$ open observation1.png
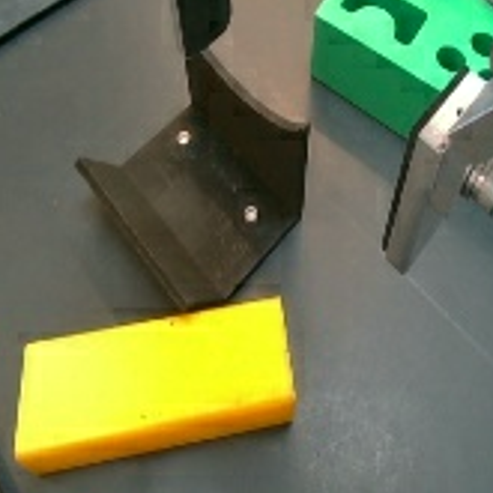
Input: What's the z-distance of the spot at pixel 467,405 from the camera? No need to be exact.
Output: Roughly 28 centimeters.
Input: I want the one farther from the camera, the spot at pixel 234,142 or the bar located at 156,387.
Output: The spot at pixel 234,142 is further.
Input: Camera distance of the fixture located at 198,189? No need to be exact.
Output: 35 centimeters, roughly.
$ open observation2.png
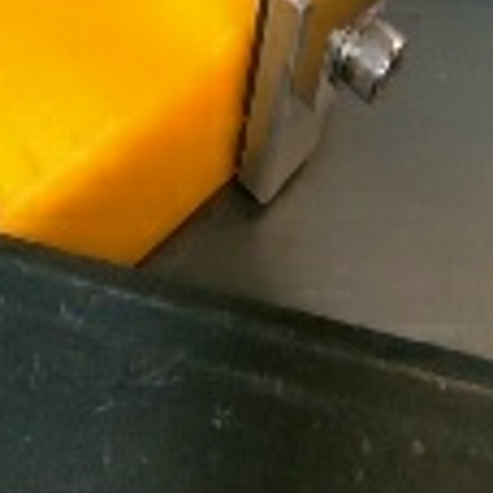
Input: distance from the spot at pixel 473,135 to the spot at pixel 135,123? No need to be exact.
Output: Around 9 centimeters.
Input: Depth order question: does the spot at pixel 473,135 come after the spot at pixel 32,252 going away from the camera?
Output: Yes.
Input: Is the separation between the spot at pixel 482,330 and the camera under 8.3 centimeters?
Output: No.
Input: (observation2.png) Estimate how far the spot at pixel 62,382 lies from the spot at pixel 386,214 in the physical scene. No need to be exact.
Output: The distance is about 8 centimeters.
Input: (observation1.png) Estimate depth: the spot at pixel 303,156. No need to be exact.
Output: The depth is 30 centimeters.
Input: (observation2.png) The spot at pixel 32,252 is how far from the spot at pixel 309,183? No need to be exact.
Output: Around 8 centimeters.
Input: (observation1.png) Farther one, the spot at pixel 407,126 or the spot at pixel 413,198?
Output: It's the spot at pixel 407,126.
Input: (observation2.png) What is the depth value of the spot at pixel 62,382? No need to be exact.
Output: Somewhere near 8 centimeters.
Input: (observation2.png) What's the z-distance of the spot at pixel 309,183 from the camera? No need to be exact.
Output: The depth is 15 centimeters.
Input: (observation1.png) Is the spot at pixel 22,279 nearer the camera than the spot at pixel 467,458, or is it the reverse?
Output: Going with the spot at pixel 467,458.
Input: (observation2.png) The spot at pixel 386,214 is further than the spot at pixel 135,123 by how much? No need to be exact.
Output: It's 4 centimeters farther away.
